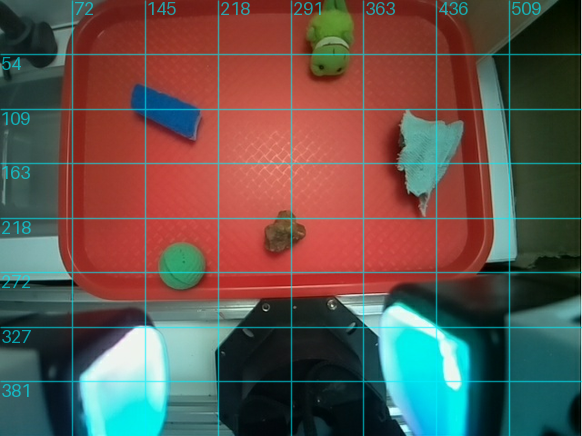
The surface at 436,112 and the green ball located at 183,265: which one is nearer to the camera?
The green ball located at 183,265
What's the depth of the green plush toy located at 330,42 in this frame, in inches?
10.3 in
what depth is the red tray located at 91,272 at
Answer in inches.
10.7 in
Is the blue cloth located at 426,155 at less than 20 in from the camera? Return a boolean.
True
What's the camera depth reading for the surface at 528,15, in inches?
8.3 in
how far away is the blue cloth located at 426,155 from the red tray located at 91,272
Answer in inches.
12.7 in
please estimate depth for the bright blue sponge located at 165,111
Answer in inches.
10.7 in
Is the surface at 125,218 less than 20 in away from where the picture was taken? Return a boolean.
True
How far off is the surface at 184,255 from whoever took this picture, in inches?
10.1 in
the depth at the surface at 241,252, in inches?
11.2 in
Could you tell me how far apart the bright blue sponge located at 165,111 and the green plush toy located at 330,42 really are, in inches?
6.4 in
